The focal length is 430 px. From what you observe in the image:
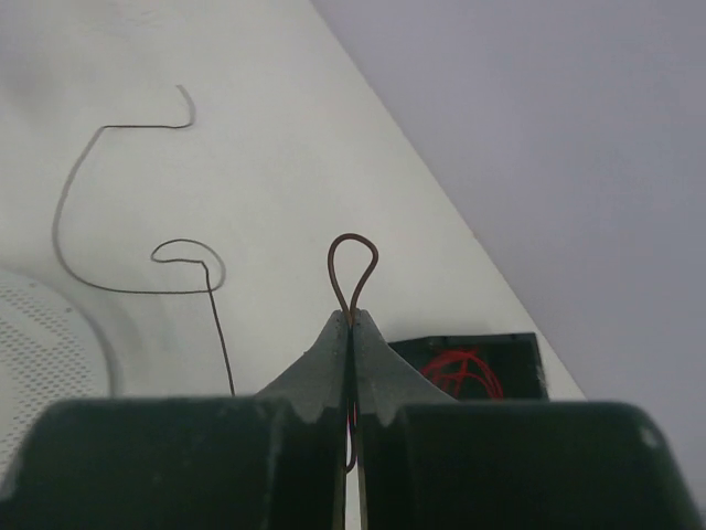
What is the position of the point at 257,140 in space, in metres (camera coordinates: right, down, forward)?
(-0.111, -0.149, 0.494)

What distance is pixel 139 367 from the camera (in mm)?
375

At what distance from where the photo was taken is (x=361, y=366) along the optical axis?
0.095 metres

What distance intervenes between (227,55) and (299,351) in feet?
1.186

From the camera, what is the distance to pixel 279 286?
0.450 m

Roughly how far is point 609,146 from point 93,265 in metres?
0.498

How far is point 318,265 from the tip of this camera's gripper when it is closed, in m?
0.329

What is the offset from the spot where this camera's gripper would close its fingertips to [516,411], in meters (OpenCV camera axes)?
(0.014, -0.007, -0.117)

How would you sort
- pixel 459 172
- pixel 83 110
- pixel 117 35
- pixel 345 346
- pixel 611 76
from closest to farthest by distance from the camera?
1. pixel 345 346
2. pixel 611 76
3. pixel 83 110
4. pixel 117 35
5. pixel 459 172

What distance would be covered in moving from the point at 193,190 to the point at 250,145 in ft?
0.290

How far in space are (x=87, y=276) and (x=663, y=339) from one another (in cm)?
58.5

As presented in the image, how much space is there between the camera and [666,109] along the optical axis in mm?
367

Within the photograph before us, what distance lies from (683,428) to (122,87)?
0.731 metres

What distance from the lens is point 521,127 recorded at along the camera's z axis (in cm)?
47.0

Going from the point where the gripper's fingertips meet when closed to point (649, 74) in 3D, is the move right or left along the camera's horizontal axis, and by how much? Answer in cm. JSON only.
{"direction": "right", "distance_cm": 25.4}

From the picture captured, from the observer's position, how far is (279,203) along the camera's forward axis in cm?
48.0

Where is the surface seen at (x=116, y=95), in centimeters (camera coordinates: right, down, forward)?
(-24.7, -18.2, 44.2)

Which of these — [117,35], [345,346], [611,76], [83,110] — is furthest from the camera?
[117,35]

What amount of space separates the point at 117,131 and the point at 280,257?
0.677 ft

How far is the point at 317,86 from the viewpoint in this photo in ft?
1.811

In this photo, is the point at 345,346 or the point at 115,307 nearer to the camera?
the point at 345,346

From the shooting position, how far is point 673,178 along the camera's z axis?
15.24 inches

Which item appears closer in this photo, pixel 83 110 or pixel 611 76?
pixel 611 76

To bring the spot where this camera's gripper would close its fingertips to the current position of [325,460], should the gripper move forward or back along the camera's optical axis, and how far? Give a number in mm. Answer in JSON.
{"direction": "back", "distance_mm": 100}

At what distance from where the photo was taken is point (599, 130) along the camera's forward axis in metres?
0.413

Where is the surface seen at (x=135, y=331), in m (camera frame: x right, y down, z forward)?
(-0.196, 0.054, 0.382)
